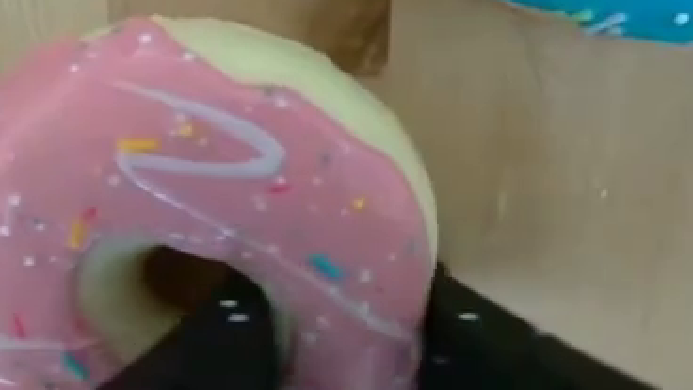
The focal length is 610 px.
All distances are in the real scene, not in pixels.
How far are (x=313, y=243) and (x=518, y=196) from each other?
0.143 ft

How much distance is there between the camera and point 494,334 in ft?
0.26

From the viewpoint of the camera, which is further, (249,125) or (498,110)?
(498,110)

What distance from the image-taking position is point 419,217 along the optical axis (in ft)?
0.28

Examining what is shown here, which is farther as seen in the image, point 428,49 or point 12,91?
point 428,49

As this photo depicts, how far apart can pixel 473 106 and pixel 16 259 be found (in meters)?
0.07

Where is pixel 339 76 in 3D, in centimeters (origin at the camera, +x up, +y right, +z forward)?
(1.6, -0.1, 8.4)

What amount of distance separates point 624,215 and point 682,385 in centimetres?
3.6

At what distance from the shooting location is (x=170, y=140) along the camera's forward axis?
0.241ft

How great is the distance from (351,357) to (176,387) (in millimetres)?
32

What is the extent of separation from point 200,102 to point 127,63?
0.01 m

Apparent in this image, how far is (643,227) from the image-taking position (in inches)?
4.31

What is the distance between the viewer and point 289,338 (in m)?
0.09

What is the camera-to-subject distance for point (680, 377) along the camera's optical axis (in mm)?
119

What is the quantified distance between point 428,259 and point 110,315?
48 millimetres

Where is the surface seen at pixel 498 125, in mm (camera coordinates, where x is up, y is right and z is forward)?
(12, 24, 103)

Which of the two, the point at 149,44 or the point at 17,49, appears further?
the point at 17,49

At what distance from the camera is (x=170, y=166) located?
0.244ft

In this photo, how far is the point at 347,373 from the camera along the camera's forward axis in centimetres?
8.7

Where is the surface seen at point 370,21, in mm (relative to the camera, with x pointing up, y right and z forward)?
(28, 3, 97)

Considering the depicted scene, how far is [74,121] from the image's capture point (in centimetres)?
7.2
